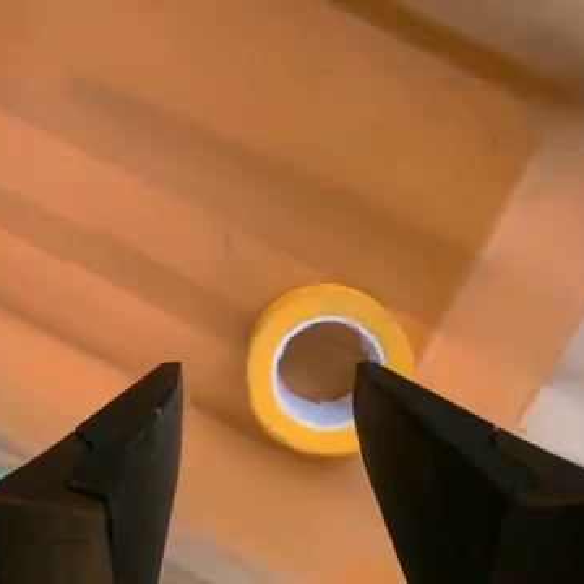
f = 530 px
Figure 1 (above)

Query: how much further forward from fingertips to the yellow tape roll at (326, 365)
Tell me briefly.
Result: 3.8 in along the approach axis.
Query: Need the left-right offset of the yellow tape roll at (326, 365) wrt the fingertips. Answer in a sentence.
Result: I'd say 1.2 in right.
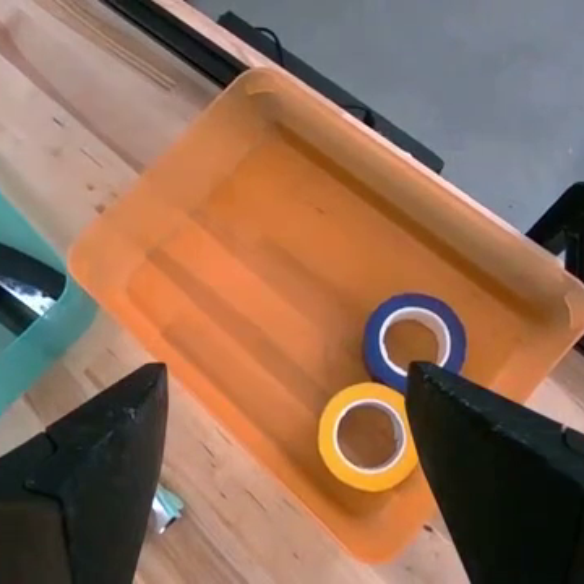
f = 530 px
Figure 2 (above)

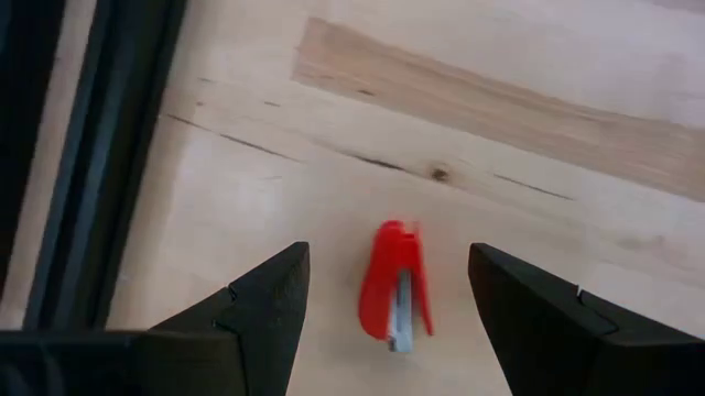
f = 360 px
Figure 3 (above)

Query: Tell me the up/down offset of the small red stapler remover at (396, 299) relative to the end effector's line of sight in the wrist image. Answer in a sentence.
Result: It's 0.9 in down.
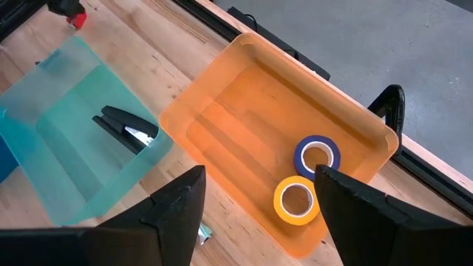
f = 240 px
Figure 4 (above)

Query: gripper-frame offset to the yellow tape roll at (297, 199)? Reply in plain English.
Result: 2.7 in right, 5.8 in down and 7.2 in forward to reach the yellow tape roll at (297, 199).
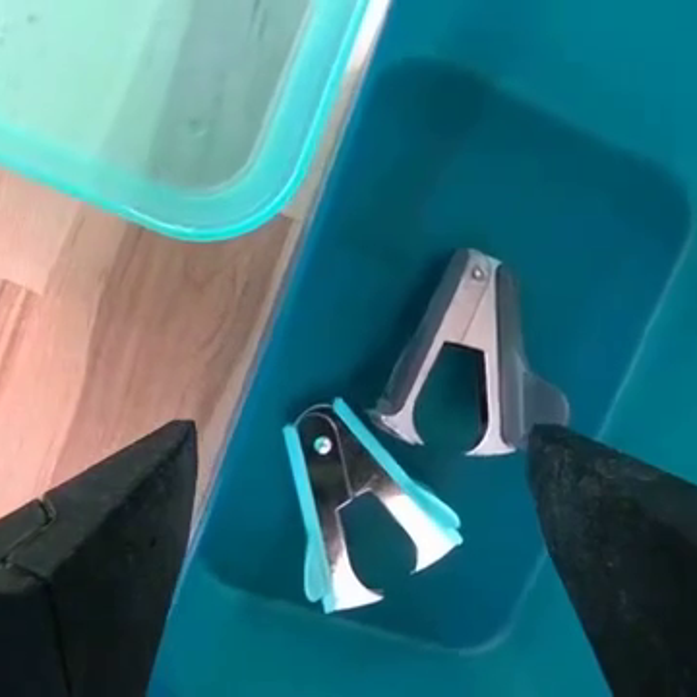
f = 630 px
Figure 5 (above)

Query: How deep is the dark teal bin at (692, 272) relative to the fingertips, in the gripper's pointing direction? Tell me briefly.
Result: About 3.6 in along the axis.
